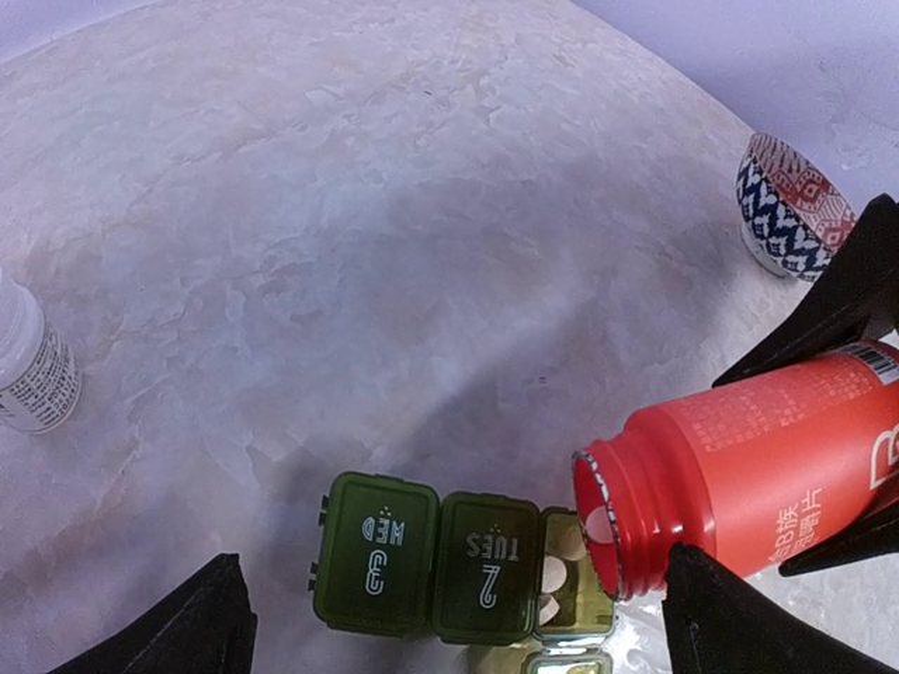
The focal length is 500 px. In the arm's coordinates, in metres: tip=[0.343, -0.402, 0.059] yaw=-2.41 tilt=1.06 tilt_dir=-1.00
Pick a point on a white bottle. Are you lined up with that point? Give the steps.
White bottle: pixel (38, 372)
Spot straight below the gripper: (430, 591)
Offset right in the image ≈ -0.116 m
Offset up in the image ≈ 0.043 m
Image right, in the arm's axes = (cos(yaw), sin(yaw)) = (cos(-2.41), sin(-2.41)) = (-0.744, -0.668)
Image up, in the arm's axes = (-sin(yaw), cos(yaw)) = (0.668, -0.744)
Move = offset right × image right + offset up × image up = -0.116 × (-0.744, -0.668) + 0.043 × (0.668, -0.744) = (0.115, 0.045) m
Target = tip + move = (0.343, -0.402) + (0.115, 0.045) = (0.458, -0.357) m
Distance to move = √(0.115² + 0.045²) = 0.123 m
Lined up (within 0.02 m)? 0.123 ≥ 0.02, so no
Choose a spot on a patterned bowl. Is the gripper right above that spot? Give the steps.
Patterned bowl: pixel (797, 216)
Spot straight below the gripper: (430, 591)
Offset right in the image ≈ 0.196 m
Offset up in the image ≈ 0.164 m
Image right, in the arm's axes = (cos(yaw), sin(yaw)) = (cos(-2.41), sin(-2.41)) = (-0.744, -0.668)
Image up, in the arm's axes = (-sin(yaw), cos(yaw)) = (0.668, -0.744)
Move = offset right × image right + offset up × image up = 0.196 × (-0.744, -0.668) + 0.164 × (0.668, -0.744) = (-0.036, -0.253) m
Target = tip + move = (0.343, -0.402) + (-0.036, -0.253) = (0.307, -0.655) m
Distance to move = √((-0.036)² + (-0.253)²) = 0.256 m
Lined up (within 0.02 m)? 0.256 ≥ 0.02, so no
